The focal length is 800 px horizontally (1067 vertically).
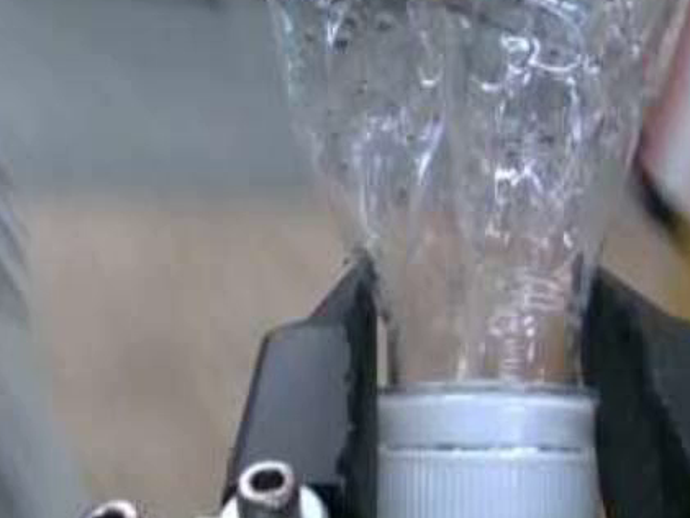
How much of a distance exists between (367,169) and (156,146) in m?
1.050

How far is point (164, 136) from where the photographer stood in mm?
1172

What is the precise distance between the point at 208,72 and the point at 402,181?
1318 mm

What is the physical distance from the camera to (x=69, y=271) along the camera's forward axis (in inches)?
33.91

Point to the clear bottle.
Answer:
(479, 66)

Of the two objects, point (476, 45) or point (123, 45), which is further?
point (123, 45)

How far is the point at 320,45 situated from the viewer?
0.129 metres

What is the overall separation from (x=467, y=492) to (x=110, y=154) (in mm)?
1033

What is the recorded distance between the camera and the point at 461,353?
0.401 ft

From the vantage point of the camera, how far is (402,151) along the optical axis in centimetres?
12.5

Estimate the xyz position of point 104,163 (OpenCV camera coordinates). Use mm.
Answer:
(-310, -91, 1066)

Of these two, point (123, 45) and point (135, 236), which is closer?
point (135, 236)

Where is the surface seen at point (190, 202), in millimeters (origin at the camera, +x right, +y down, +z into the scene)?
(-195, -53, 1040)

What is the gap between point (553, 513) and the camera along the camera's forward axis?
114mm

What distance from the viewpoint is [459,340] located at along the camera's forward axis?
0.122m

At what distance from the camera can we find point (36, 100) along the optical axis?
1.149 meters

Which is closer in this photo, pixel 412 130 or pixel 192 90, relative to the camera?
pixel 412 130

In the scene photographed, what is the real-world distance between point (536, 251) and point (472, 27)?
0.027 meters
